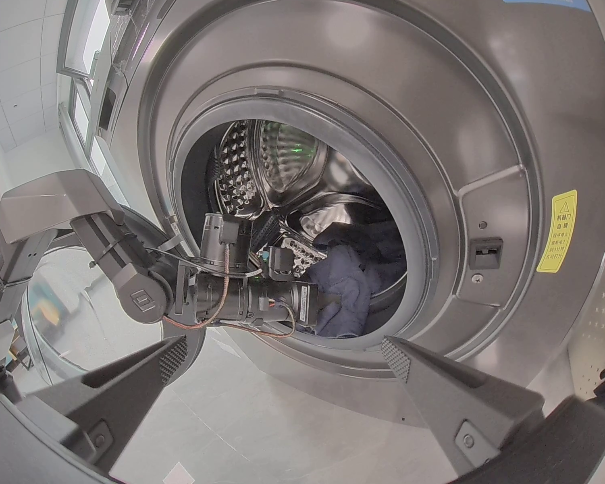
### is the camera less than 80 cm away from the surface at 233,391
Yes.

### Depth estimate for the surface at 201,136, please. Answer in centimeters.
~16 cm.

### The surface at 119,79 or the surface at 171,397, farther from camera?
The surface at 171,397.

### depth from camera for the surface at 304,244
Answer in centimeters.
~57 cm.

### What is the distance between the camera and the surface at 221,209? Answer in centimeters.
~34 cm.

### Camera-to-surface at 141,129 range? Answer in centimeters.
~20 cm.

